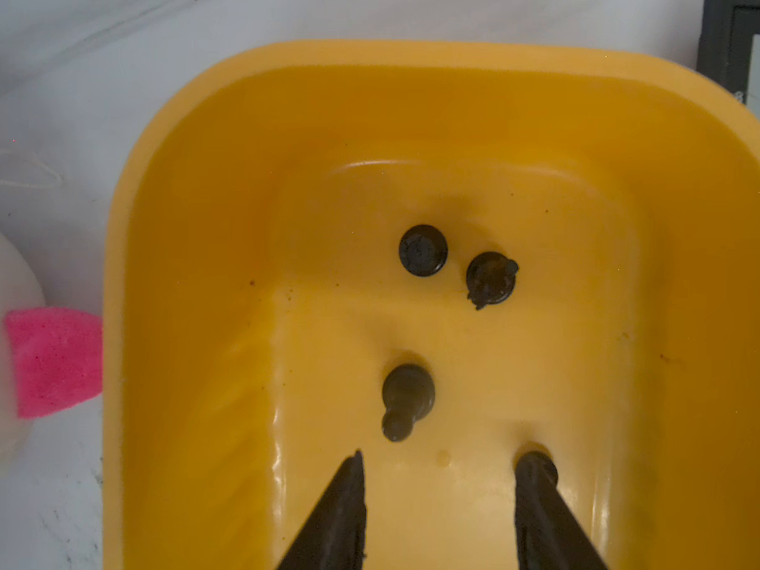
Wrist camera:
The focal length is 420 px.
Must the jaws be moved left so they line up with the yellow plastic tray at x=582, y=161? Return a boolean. False
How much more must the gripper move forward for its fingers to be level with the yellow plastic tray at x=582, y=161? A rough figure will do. 8 cm
